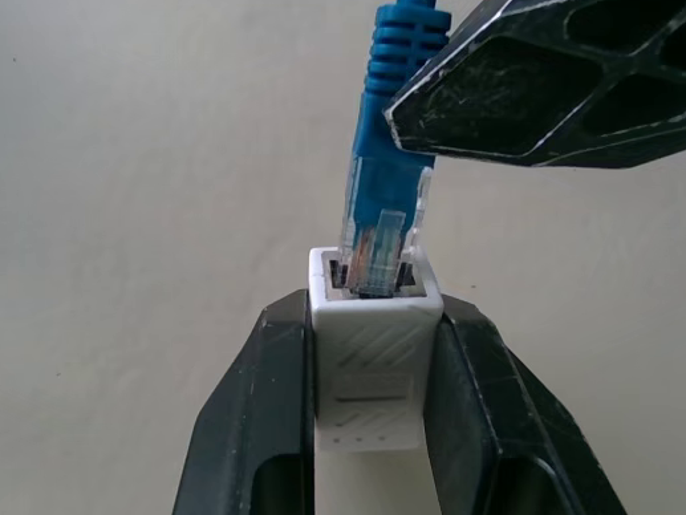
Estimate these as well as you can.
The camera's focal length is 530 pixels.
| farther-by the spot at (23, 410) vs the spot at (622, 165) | 3.6 cm |
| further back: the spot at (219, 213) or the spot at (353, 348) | The spot at (219, 213) |
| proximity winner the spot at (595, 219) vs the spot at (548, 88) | The spot at (548, 88) |
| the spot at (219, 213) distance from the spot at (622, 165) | 8.5 cm |
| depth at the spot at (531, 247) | 12.7 cm |
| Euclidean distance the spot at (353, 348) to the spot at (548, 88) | 4.5 cm |
